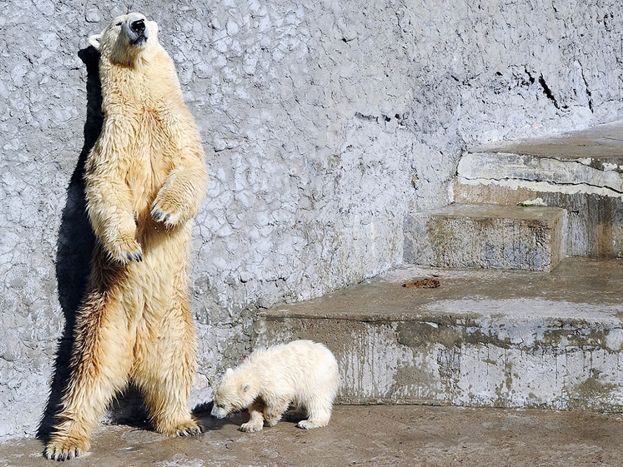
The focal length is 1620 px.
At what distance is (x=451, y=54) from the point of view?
10234 mm

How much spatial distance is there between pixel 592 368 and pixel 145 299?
6.37 ft

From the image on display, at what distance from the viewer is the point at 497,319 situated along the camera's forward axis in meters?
7.13

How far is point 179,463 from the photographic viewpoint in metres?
6.24

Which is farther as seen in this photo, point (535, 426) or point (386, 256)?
point (386, 256)

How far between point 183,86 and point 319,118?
1171mm

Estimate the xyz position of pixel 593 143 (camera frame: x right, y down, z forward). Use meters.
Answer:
(1.88, -0.60, 10.79)

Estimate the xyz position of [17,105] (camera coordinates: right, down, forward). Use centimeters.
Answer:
(-117, -51, 645)

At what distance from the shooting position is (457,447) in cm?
638

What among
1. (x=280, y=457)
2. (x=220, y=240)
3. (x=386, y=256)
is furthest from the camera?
(x=386, y=256)

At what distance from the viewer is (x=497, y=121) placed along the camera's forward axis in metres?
11.2

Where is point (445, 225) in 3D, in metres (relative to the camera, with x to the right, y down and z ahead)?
(0.75, -0.05, 9.06)

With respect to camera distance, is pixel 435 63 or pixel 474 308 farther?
pixel 435 63

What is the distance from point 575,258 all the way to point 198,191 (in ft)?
11.6

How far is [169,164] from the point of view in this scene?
258 inches

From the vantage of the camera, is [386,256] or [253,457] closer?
[253,457]

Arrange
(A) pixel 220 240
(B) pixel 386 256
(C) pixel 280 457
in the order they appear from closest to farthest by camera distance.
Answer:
(C) pixel 280 457, (A) pixel 220 240, (B) pixel 386 256

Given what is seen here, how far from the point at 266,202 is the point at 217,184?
396 mm

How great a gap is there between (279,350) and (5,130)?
1.50 meters

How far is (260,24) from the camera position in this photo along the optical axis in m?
7.56

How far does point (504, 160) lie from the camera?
9.94 metres

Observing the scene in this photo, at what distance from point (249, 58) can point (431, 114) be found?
255 centimetres

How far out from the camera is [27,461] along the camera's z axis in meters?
6.26
